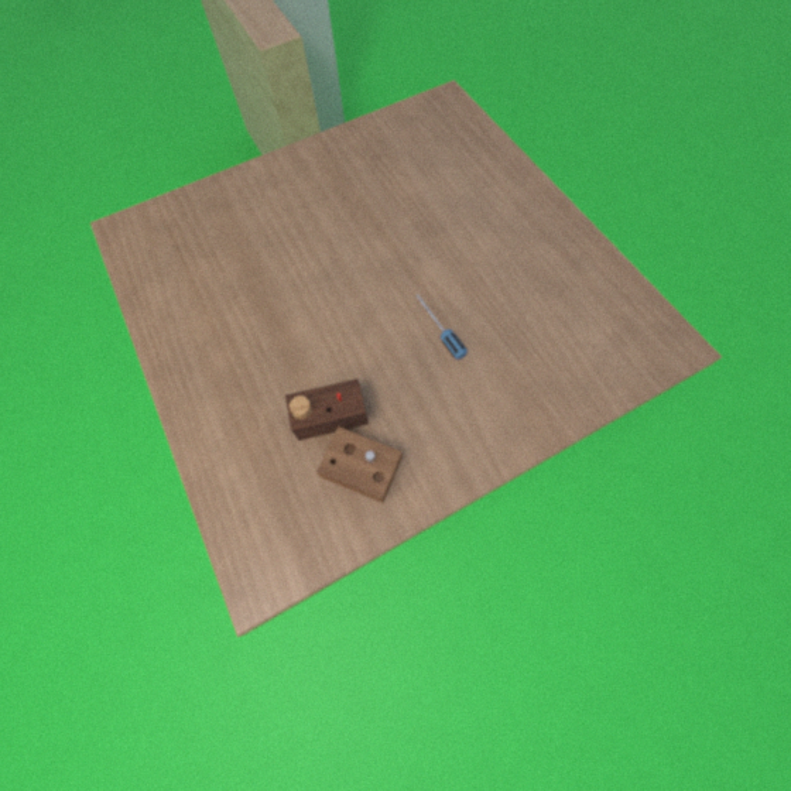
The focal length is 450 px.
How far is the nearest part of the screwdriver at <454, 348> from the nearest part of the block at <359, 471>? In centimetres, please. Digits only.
16.4

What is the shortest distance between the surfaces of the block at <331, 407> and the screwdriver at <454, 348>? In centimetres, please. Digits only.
14.0

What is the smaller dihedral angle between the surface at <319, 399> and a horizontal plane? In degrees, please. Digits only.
0

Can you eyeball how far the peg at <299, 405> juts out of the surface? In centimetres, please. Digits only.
1.6

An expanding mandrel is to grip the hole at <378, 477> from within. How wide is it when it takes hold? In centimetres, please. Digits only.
1.5

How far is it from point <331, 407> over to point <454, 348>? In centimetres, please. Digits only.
19.6

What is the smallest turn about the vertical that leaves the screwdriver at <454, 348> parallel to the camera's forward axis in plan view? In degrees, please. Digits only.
26

